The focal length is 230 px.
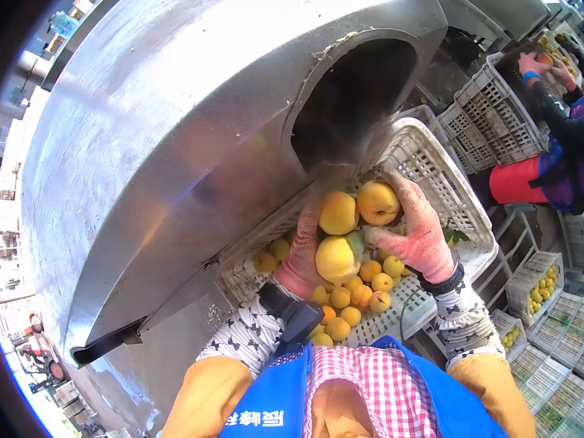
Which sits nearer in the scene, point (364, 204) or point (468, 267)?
point (364, 204)

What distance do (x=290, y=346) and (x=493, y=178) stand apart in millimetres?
907

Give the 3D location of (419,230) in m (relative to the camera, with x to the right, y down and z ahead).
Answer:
(0.153, 0.014, 0.239)

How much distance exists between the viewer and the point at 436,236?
23.7 cm

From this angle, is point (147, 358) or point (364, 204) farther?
point (147, 358)

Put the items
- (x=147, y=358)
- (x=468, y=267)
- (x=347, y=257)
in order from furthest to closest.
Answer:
(x=147, y=358) > (x=468, y=267) > (x=347, y=257)

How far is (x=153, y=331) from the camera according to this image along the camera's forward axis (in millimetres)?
1509

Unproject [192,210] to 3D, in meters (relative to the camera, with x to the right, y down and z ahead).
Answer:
(-0.081, -0.007, 0.170)

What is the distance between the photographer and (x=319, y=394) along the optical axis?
16.8 centimetres

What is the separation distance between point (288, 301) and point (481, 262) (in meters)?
0.41

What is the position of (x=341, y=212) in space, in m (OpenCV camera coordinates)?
(0.060, -0.008, 0.270)

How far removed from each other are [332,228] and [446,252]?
0.16 m

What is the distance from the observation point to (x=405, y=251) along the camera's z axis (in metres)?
0.25

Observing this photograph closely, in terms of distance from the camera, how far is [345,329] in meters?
0.52

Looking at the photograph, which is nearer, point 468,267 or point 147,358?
point 468,267

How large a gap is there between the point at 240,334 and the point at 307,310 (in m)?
0.11

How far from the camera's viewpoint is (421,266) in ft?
0.83

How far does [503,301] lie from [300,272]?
1.83 m

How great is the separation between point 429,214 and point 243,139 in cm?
22.7

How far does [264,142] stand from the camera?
0.16 m

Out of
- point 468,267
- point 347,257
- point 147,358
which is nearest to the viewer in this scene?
point 347,257

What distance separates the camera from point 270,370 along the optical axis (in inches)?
9.25

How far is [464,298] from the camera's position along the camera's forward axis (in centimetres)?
23.8
